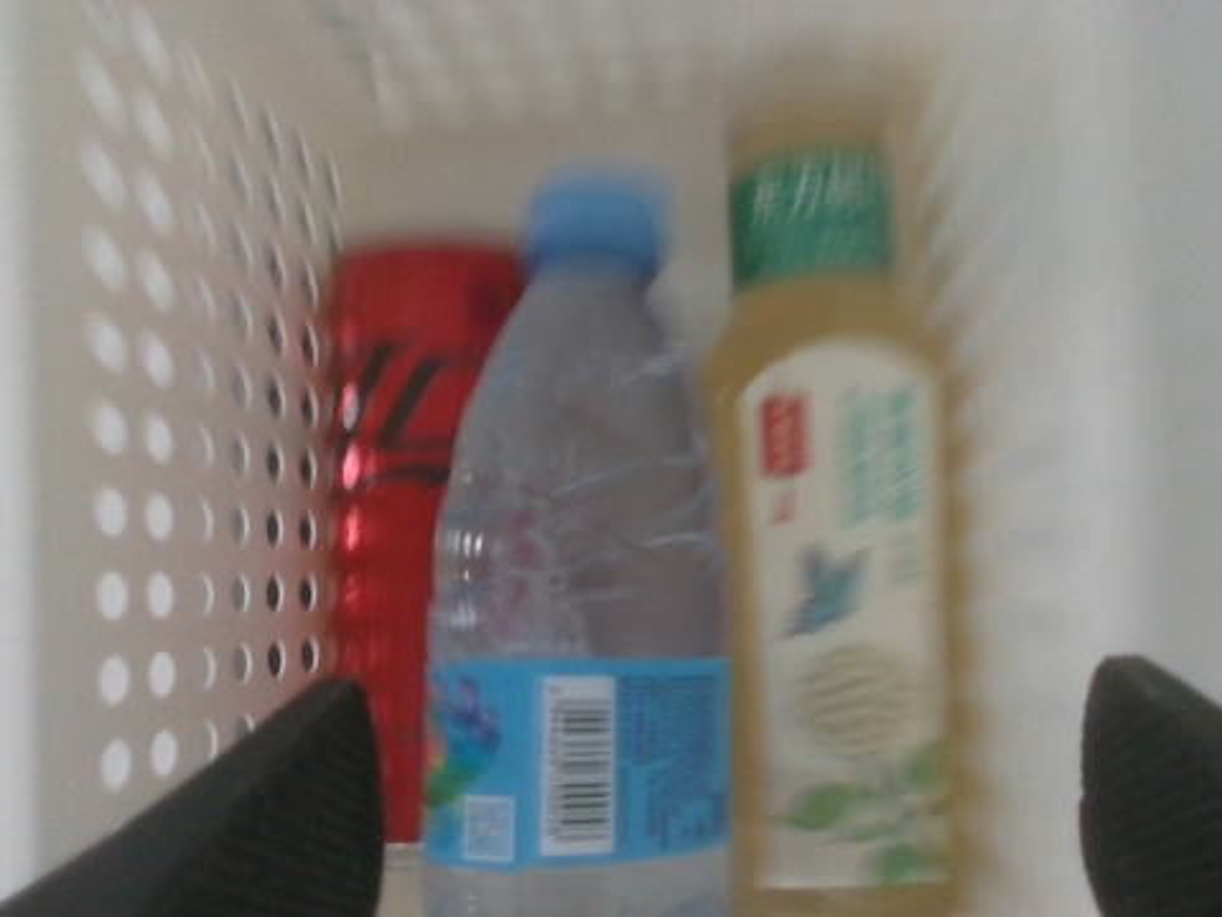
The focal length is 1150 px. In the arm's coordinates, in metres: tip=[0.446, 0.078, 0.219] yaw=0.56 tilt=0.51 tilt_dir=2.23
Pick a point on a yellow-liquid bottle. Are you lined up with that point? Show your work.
Yellow-liquid bottle: at (841, 587)
Where the gripper would land: (760, 672)
Error right in the picture ≈ 0.018 m
Error up in the picture ≈ 0.017 m
Picture right, in the arm's axes = (cos(yaw), sin(yaw)) = (cos(0.56), sin(0.56)) = (0.847, 0.531)
Picture up, in the arm's axes = (-sin(yaw), cos(yaw)) = (-0.531, 0.847)
Move = error right · picture right + error up · picture up = 0.018 · (0.847, 0.531) + 0.017 · (-0.531, 0.847) = (0.006, 0.024) m
Goal = tip + move = (0.446, 0.078) + (0.006, 0.024) = (0.452, 0.102) m
Length of the move = √(0.006² + 0.024²) = 0.025 m
Lined up (within 0.02 m)? 0.025 ≥ 0.02, so no
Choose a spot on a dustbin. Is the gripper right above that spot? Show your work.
Dustbin: at (182, 459)
Where the gripper would land: (760, 672)
Error right in the picture ≈ -0.123 m
Error up in the picture ≈ 0.051 m
Picture right, in the arm's axes = (cos(yaw), sin(yaw)) = (cos(0.56), sin(0.56)) = (0.847, 0.531)
Picture up, in the arm's axes = (-sin(yaw), cos(yaw)) = (-0.531, 0.847)
Move = error right · picture right + error up · picture up = -0.123 · (0.847, 0.531) + 0.051 · (-0.531, 0.847) = (-0.131, -0.022) m
Goal = tip + move = (0.446, 0.078) + (-0.131, -0.022) = (0.315, 0.056) m
Length of the move = √((-0.131)² + (-0.022)²) = 0.133 m
Lined up (within 0.02 m)? 0.133 ≥ 0.02, so no
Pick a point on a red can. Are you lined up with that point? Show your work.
Red can: at (400, 561)
Where the gripper would land: (760, 672)
Error right in the picture ≈ -0.089 m
Error up in the picture ≈ 0.030 m
Picture right, in the arm's axes = (cos(yaw), sin(yaw)) = (cos(0.56), sin(0.56)) = (0.847, 0.531)
Picture up, in the arm's axes = (-sin(yaw), cos(yaw)) = (-0.531, 0.847)
Move = error right · picture right + error up · picture up = -0.089 · (0.847, 0.531) + 0.030 · (-0.531, 0.847) = (-0.091, -0.022) m
Goal = tip + move = (0.446, 0.078) + (-0.091, -0.022) = (0.355, 0.056) m
Length of the move = √((-0.091)² + (-0.022)²) = 0.094 m
Lined up (within 0.02 m)? 0.094 ≥ 0.02, so no
